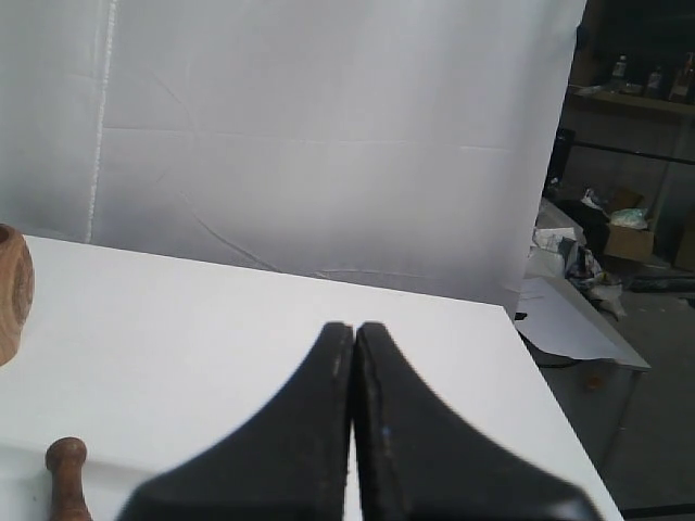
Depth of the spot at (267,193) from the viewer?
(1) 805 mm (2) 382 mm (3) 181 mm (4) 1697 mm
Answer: 1
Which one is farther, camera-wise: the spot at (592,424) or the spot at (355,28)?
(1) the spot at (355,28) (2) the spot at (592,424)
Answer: 2
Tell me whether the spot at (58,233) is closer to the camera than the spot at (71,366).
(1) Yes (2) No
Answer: 2
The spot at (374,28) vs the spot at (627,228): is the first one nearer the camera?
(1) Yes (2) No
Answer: 1
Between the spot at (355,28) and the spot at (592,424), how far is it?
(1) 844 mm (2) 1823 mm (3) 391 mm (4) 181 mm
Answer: 1
